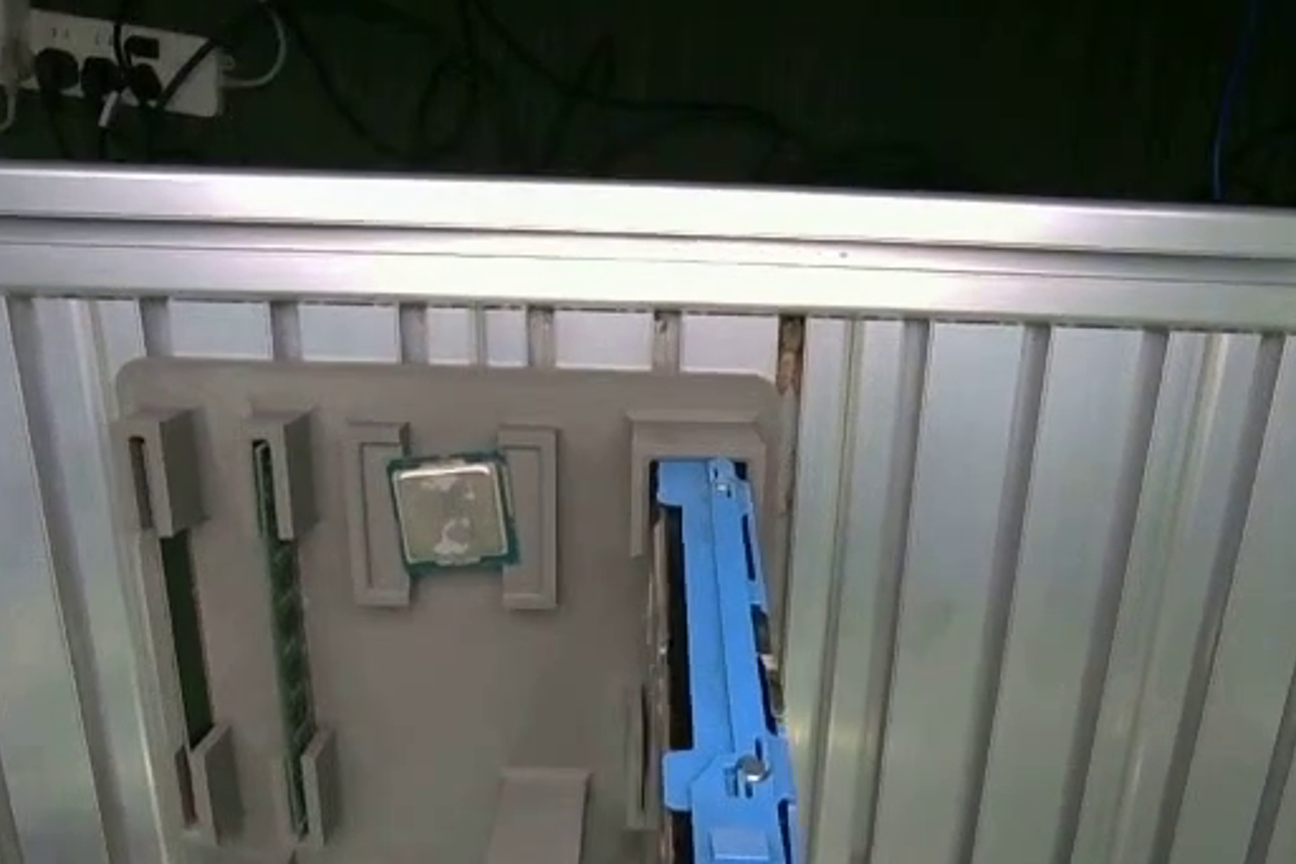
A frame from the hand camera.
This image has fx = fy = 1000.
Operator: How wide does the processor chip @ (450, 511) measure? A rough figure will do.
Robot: approx. 35 mm
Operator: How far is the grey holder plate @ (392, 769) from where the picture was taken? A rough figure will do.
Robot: approx. 355 mm
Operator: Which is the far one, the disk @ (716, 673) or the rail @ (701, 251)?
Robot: the rail
